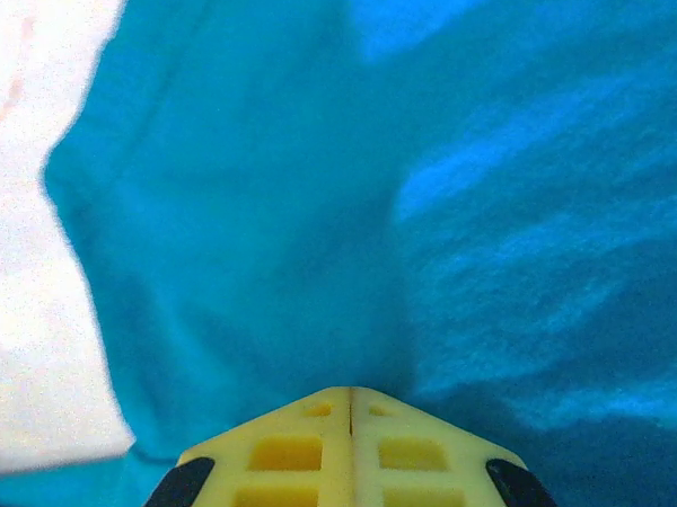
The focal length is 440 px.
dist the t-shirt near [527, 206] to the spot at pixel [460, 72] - 0.026 m
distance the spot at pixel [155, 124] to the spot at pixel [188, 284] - 0.043 m
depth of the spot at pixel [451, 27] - 0.075 m
